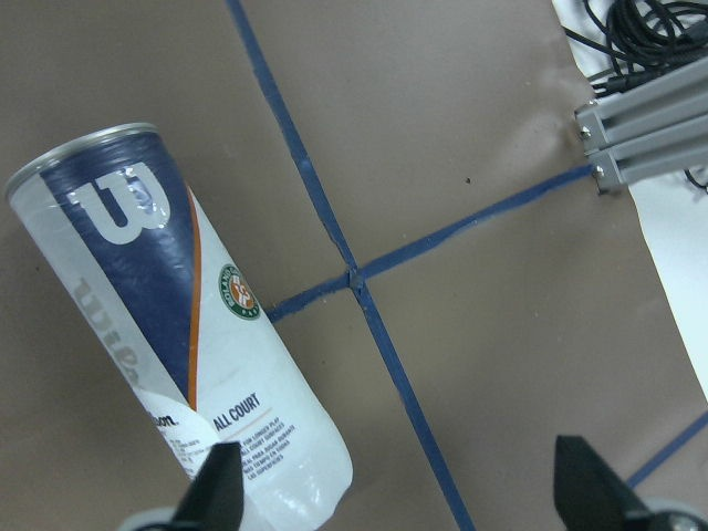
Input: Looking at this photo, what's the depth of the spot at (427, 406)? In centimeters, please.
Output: 34 cm from the camera.
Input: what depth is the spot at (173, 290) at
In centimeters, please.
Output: 22 cm, roughly.
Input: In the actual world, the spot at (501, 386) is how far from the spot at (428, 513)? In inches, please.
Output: ~4 in
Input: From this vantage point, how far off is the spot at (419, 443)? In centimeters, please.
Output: It's 34 cm away.
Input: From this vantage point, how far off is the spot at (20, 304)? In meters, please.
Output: Its depth is about 0.27 m.
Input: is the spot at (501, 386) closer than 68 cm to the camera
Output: Yes.
